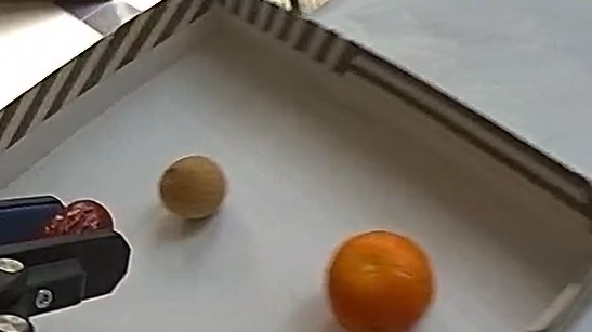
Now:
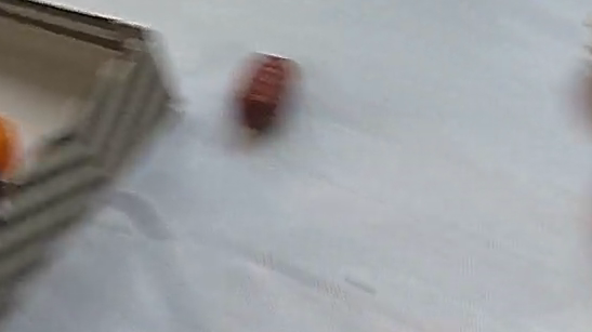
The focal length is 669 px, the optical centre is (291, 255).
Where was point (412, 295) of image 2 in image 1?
out of view
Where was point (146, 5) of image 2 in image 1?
[549, 125]
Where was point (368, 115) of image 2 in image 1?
out of view
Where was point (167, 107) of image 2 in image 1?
out of view
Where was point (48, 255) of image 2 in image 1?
out of view
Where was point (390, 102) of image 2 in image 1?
out of view
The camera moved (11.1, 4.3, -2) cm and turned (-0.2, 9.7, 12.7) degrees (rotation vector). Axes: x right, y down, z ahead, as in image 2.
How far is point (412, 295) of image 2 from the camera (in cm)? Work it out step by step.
In image 1: out of view, so can't triangulate
Estimated depth ≈ 18.6 cm
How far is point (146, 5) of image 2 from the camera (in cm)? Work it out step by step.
In image 1: (549, 125)
Lens distortion: too large to triangulate
Estimated depth ≈ 28.2 cm
